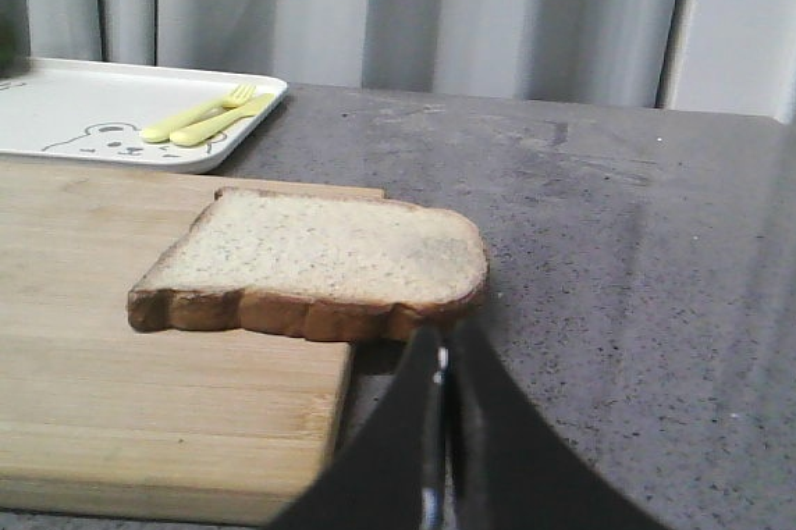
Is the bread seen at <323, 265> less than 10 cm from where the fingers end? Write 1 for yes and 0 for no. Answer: 0
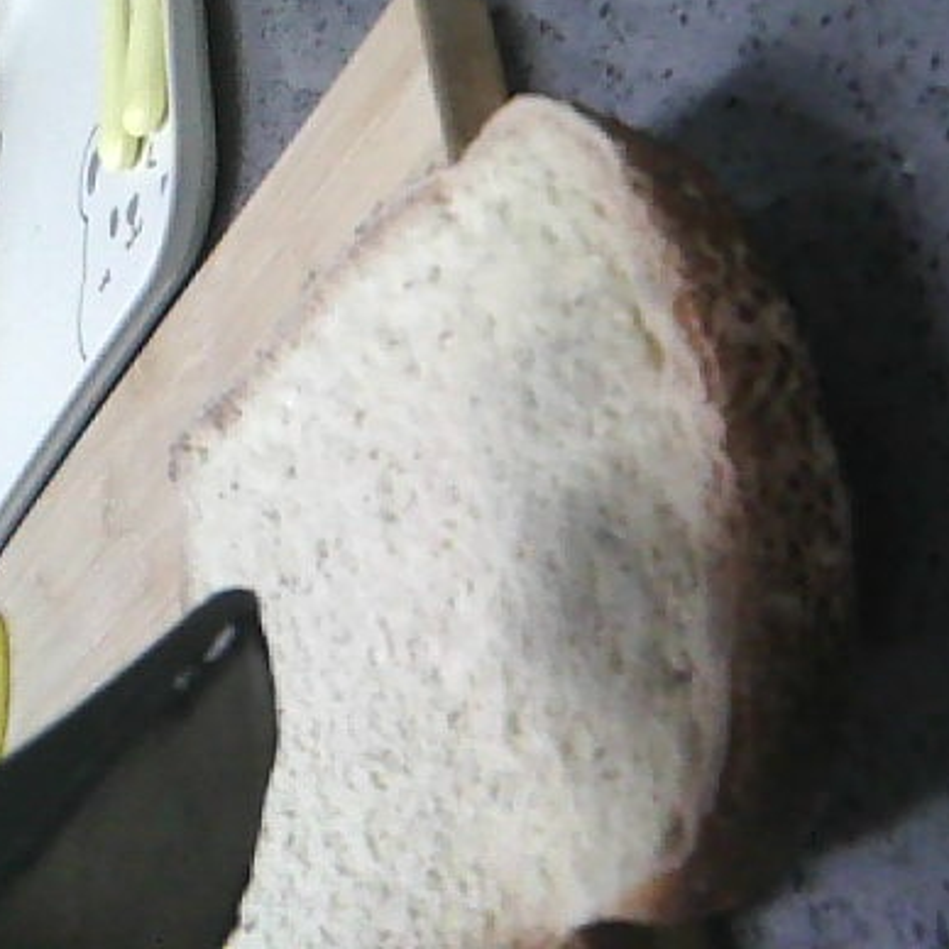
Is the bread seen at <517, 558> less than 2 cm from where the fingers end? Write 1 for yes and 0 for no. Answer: 0
